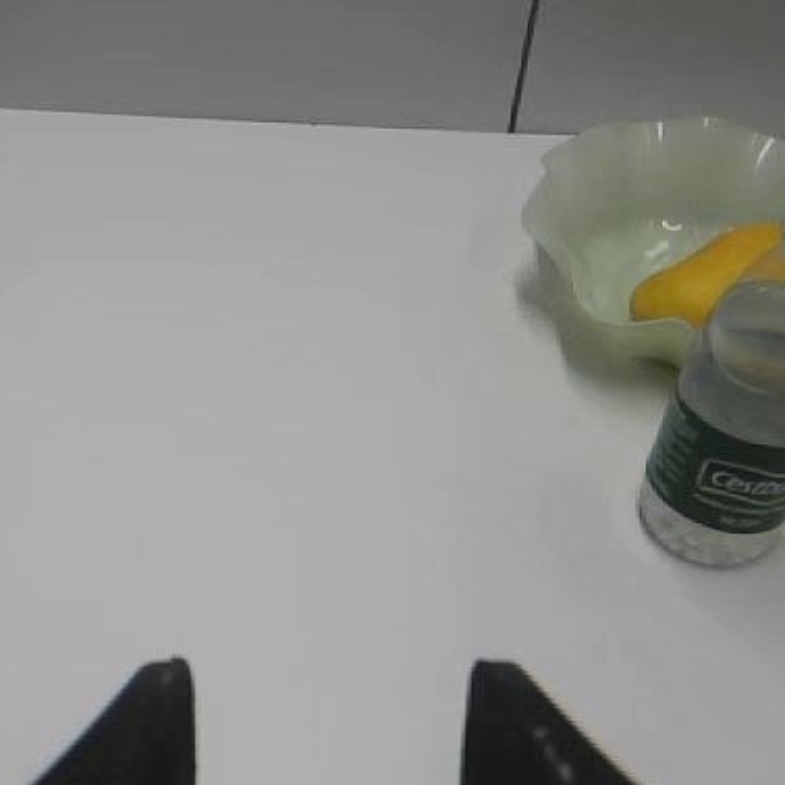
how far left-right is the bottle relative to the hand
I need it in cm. 16.5 to the right
